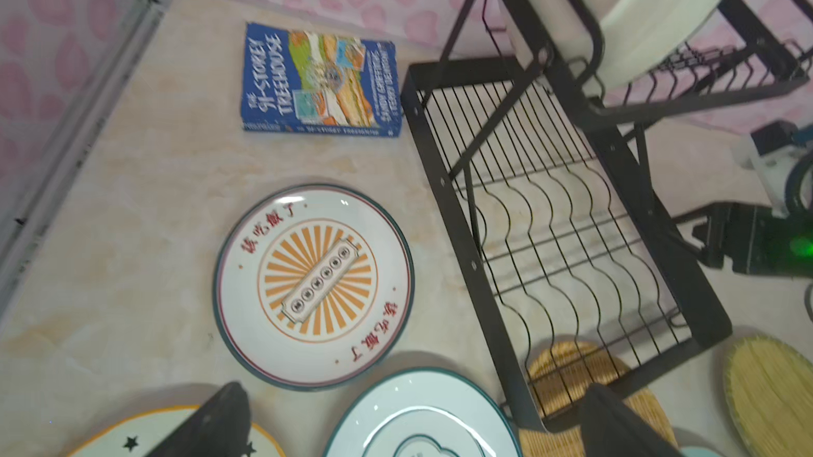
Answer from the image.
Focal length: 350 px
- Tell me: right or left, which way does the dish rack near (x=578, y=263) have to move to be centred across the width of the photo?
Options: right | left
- left
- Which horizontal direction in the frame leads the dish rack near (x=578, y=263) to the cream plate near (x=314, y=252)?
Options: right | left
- left
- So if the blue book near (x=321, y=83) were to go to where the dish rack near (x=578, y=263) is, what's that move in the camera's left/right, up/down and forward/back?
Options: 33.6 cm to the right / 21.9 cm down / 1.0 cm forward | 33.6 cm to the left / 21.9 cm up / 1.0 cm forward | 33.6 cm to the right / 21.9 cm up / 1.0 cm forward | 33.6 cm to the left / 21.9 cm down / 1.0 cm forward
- 33.6 cm to the right / 21.9 cm down / 1.0 cm forward
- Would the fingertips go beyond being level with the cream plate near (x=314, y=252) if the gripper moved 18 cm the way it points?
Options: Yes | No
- No
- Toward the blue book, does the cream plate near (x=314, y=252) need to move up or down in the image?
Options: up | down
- up
